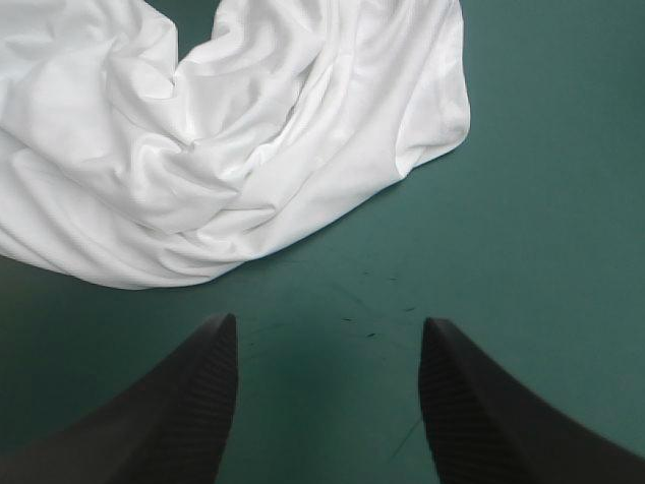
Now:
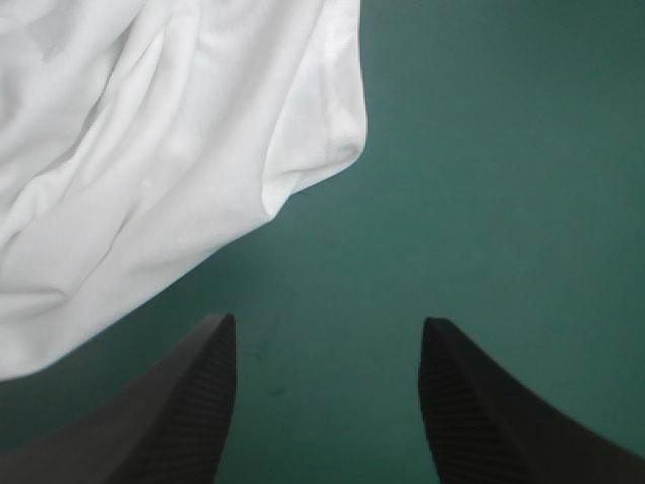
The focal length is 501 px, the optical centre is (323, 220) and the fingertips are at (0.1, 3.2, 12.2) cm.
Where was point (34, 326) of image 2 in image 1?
[256, 233]
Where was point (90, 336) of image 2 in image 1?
[288, 242]
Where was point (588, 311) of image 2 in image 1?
out of view
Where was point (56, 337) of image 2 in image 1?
[269, 238]
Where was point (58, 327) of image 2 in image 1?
[270, 233]
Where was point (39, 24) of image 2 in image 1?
[267, 58]
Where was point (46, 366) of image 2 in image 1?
[262, 255]
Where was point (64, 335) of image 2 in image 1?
[273, 237]
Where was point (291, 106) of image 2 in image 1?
[413, 106]
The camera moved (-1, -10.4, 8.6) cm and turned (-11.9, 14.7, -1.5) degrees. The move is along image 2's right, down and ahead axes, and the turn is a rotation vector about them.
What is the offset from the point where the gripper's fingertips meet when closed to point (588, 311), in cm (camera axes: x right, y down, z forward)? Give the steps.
In image 1: out of view, so can't triangulate
Depth by eye ≈ 32.6 cm
Right of the camera ≈ 17.0 cm
Down from the camera ≈ 5.9 cm
Offset = (right, down, depth) - fingertips = (17.0, 5.9, 32.6) - (0.1, 3.2, 12.2) = (16.9, 2.7, 20.4) cm
Between the fingers? no
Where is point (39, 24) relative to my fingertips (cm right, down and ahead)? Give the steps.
In image 1: (267, 58)
Lens distortion: small
Corrected for the turn = (267, 58) rotated by (11.9, -14.7, 1.5) degrees = (123, -88)
Disparity in y = -88 - 24 = -112 px
Pixels from centre = -88 - 220 = -308 px
Depth = (focal length × move down - pixels from centre × move ahead) / disparity = (501 × (-10.4) - (-308) × 8.6) / (-112) = (-5210.4 - (-2648.8)) / (-112) = -2561.6 / (-112) = 22.9 cm
Right of the camera ≈ -12.8 cm
Down from the camera ≈ -8.9 cm
Offset = (right, down, depth) - fingertips = (-12.8, -8.9, 22.9) - (0.1, 3.2, 12.2) = (-12.9, -12.1, 10.7) cm
Between the fingers? no
